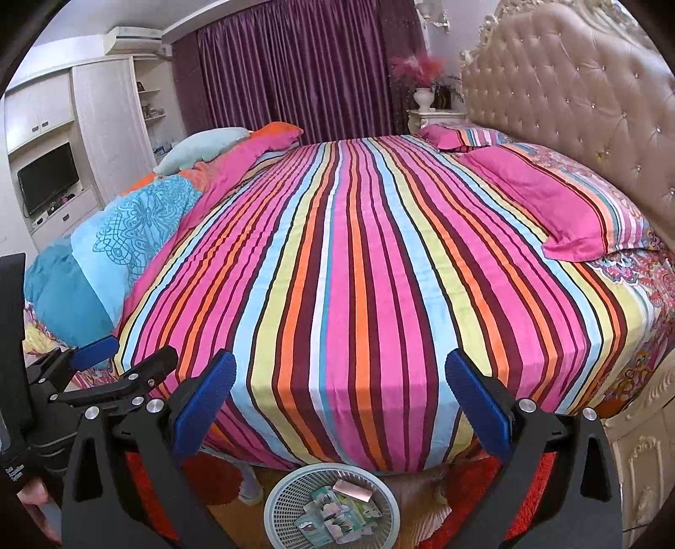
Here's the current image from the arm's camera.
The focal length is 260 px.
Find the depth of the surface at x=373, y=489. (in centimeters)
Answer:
37.8 centimeters
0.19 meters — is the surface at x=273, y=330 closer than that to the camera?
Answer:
no
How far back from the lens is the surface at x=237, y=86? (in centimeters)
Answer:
217.5 centimeters
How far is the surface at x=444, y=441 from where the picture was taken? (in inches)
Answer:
12.2 inches
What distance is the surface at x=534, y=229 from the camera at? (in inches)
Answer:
17.1 inches
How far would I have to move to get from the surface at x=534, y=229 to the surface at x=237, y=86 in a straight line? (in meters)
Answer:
3.152 meters
